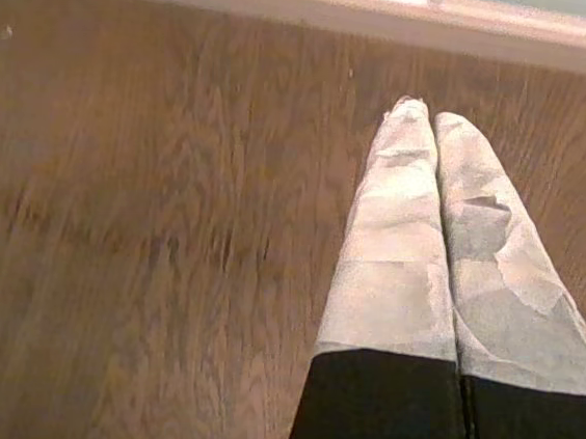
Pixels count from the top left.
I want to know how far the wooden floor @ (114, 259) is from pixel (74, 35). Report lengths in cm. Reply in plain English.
I'd say 26.8 cm.

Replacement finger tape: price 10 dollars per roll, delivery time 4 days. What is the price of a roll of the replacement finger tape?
A roll of the replacement finger tape costs 10 dollars.

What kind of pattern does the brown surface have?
It has a streaky wood-grain pattern with darker marks in places.

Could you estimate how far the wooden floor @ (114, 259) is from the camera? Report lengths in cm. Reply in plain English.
Looks like 71.9 cm.

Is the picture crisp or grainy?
The picture is rather grainy and soft, with little fine detail.

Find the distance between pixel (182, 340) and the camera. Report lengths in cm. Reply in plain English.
Roughly 69.5 cm.

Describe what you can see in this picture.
Two whitish, wrapped-looking gripper fingers with black bases reach in from the lower right, held side by side. Behind them is a brown wood-grain surface. A pale strip runs along the top edge of the view.

